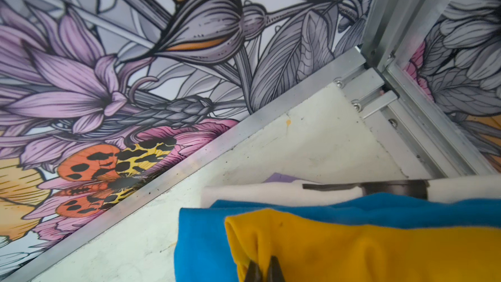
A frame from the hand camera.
If we only count the gripper's forward direction, how far is the metal frame post seen at (x=385, y=23) from the fingertips? (in cm) Tell me briefly.

About 14.0cm along the axis.

What's the depth to the bright blue t-shirt seen at (x=201, y=258)? (in cm) Tell me briefly.

Depth: 12.8cm.

In image terms, is the metal frame post seen at (x=385, y=23) left of the end effector?

No

Should the hand be moved left or right to match up with the bright blue t-shirt seen at (x=201, y=258)? Tell me briefly.

The bright blue t-shirt seen at (x=201, y=258)? left.

Looking at this wrist-camera photo, should the end effector go up or down to be pointed right at the metal frame post seen at (x=385, y=23)? Tell me briefly.

Go up.

